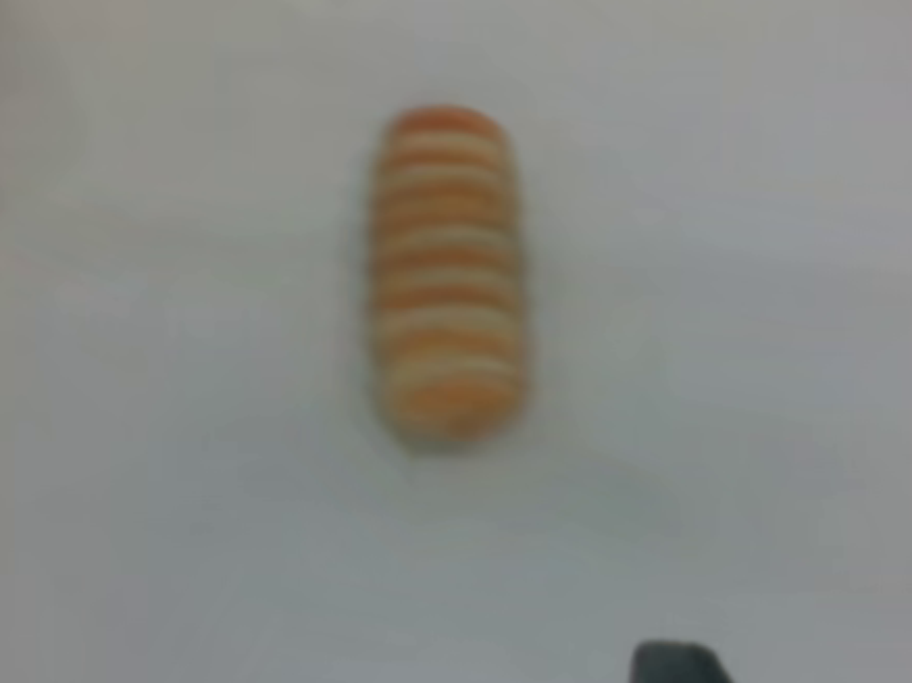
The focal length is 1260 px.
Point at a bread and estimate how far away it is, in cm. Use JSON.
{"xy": [448, 267], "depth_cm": 48.3}
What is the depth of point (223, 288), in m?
0.532
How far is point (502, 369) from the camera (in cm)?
46.8
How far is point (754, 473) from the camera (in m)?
0.489
